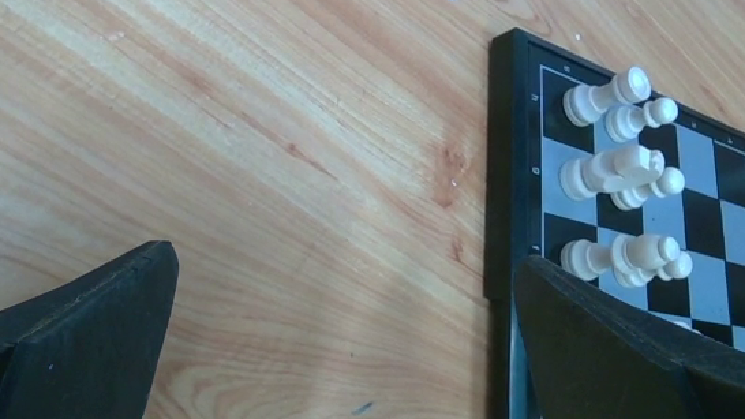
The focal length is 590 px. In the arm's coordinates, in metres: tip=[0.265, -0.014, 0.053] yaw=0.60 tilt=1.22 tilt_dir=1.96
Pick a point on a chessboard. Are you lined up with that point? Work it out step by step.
Chessboard: at (734, 221)
Going straight down, the gripper lands at: (274, 283)
Error right in the picture ≈ 0.244 m
Error up in the picture ≈ 0.050 m
Picture right, in the arm's axes = (cos(yaw), sin(yaw)) = (cos(0.60), sin(0.60)) = (0.825, 0.565)
Picture up, in the arm's axes = (-sin(yaw), cos(yaw)) = (-0.565, 0.825)
Move = error right × picture right + error up × picture up = 0.244 × (0.825, 0.565) + 0.050 × (-0.565, 0.825) = (0.173, 0.179) m
Goal = tip + move = (0.265, -0.014) + (0.173, 0.179) = (0.438, 0.165) m
Distance to move = √(0.173² + 0.179²) = 0.249 m
Lined up (within 0.02 m)? 0.249 ≥ 0.02, so no
